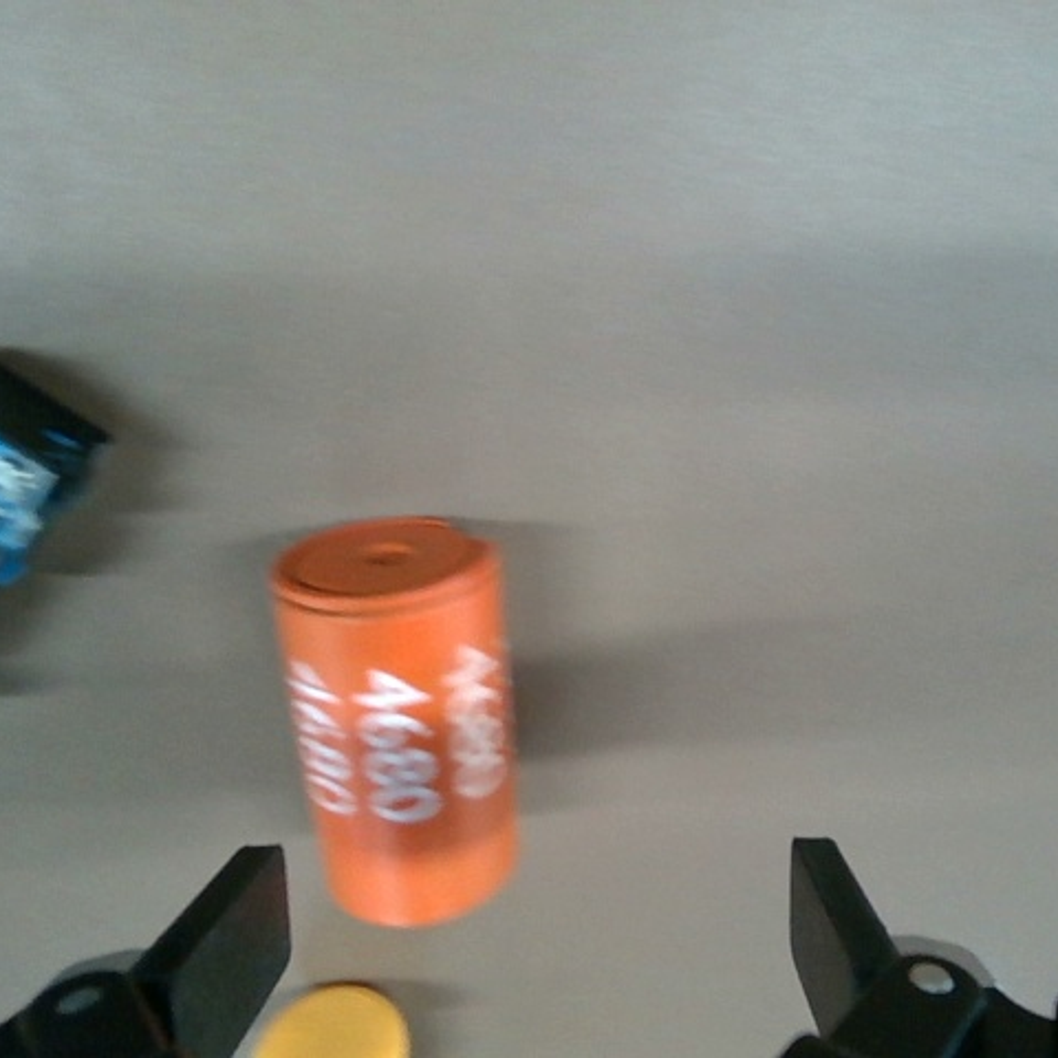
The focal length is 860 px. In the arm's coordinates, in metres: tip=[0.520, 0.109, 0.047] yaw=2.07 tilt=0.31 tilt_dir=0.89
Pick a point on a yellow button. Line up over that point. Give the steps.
Yellow button: at (342, 1019)
Where the gripper would land: (529, 703)
Error right in the picture ≈ -0.056 m
Error up in the picture ≈ -0.088 m
Picture right, in the arm's axes = (cos(yaw), sin(yaw)) = (cos(2.07), sin(2.07)) = (-0.479, 0.878)
Picture up, in the arm's axes = (-sin(yaw), cos(yaw)) = (-0.878, -0.479)
Move = error right · picture right + error up · picture up = -0.056 · (-0.479, 0.878) + (-0.088) · (-0.878, -0.479) = (0.104, -0.007) m
Target = tip + move = (0.520, 0.109) + (0.104, -0.007) = (0.624, 0.102) m
Distance to move = √(0.104² + (-0.007)²) = 0.104 m
Lined up before the move (within 0.02 m)? 0.104 ≥ 0.02, so no
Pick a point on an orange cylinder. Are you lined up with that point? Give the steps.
Orange cylinder: at (393, 600)
Where the gripper would land: (529, 703)
Error right in the picture ≈ -0.026 m
Error up in the picture ≈ 0.047 m
Picture right, in the arm's axes = (cos(yaw), sin(yaw)) = (cos(2.07), sin(2.07)) = (-0.479, 0.878)
Picture up, in the arm's axes = (-sin(yaw), cos(yaw)) = (-0.878, -0.479)
Move = error right · picture right + error up · picture up = -0.026 · (-0.479, 0.878) + 0.047 · (-0.878, -0.479) = (-0.029, -0.045) m
Target = tip + move = (0.520, 0.109) + (-0.029, -0.045) = (0.491, 0.064) m
Distance to move = √((-0.029)² + (-0.045)²) = 0.054 m
Lined up (within 0.02 m)? 0.054 ≥ 0.02, so no
